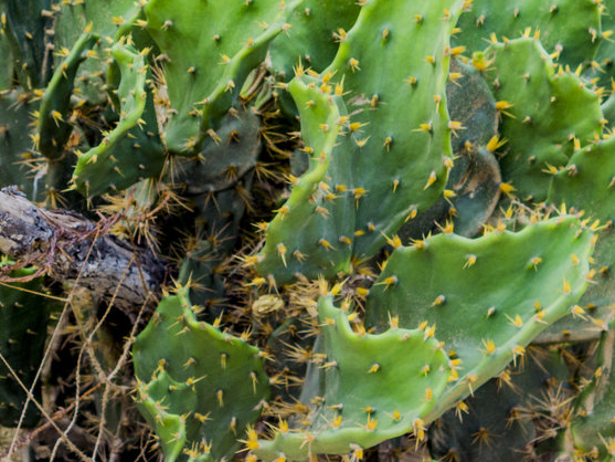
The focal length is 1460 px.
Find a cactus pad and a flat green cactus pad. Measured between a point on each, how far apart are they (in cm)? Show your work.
Cactus pad: pixel (393, 108), depth: about 122.6 cm
Flat green cactus pad: pixel (485, 291), depth: about 118.3 cm
Gap in the image plane: about 16.2 cm
Depth gap = 122.6 - 118.3 = 4.3 cm
Distance = sqrt(gap in the image plane^2 + depth gap^2) = sqrt(16.2^2 + 4.3^2) = 16.8 cm
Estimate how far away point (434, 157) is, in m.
1.224
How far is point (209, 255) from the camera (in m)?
1.396
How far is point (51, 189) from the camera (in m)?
1.387
